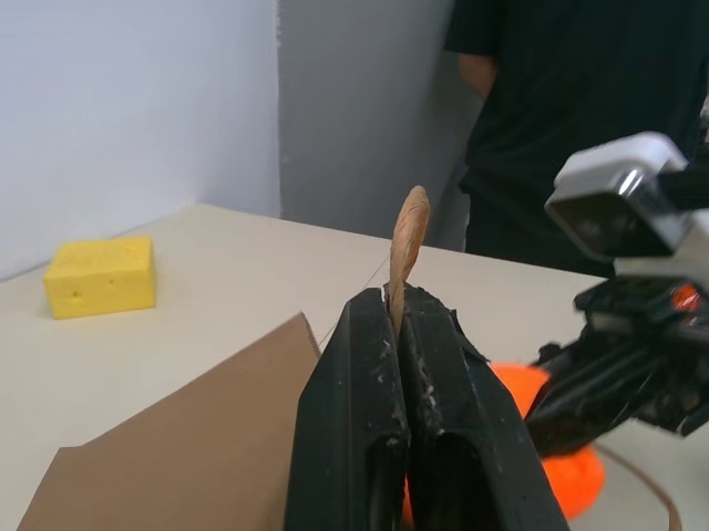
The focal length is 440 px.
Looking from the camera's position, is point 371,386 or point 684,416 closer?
point 371,386

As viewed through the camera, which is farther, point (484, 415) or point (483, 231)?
point (483, 231)

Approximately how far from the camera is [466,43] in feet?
2.787

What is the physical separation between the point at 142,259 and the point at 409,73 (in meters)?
0.639

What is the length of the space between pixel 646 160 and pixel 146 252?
0.466m

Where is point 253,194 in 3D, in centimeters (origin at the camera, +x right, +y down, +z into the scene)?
(-20.8, -15.3, 90.6)

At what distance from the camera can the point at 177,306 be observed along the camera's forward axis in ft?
1.560

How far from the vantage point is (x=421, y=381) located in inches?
2.47

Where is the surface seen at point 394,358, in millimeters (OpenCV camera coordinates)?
(6, 14, 66)

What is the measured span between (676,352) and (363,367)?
15.3 cm

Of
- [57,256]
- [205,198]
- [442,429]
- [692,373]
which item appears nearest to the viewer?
[442,429]

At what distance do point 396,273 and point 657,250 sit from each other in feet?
0.438

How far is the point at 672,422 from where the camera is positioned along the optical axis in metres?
0.162

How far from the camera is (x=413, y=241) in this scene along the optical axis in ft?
0.290

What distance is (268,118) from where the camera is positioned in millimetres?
891

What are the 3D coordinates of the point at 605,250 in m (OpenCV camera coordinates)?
(0.102, -0.007, 0.175)

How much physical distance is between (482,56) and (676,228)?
0.817 meters

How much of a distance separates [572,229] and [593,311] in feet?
0.126

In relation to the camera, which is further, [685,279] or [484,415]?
[685,279]

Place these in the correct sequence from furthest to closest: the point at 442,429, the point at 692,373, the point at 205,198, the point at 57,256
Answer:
the point at 205,198
the point at 57,256
the point at 692,373
the point at 442,429

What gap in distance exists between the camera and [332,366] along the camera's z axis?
6.7cm

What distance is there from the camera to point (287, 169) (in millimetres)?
961

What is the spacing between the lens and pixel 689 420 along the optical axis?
159 mm
